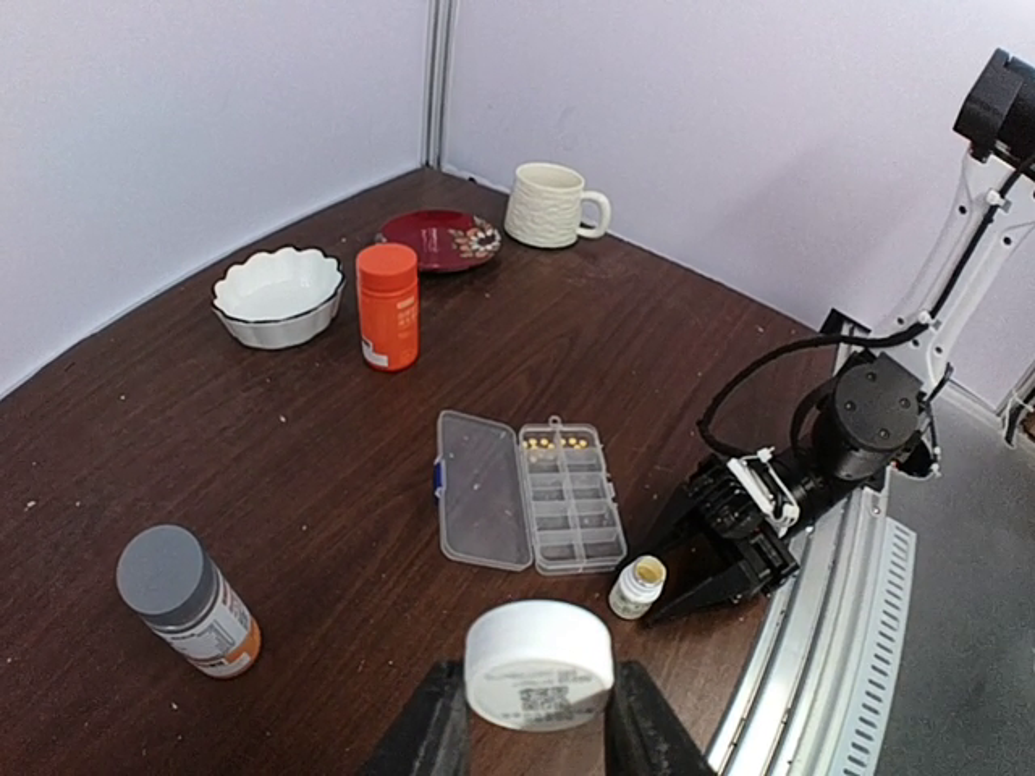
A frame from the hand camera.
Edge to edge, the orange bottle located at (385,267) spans 2.0 in.
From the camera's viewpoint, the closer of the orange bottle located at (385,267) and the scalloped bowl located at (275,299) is the orange bottle.
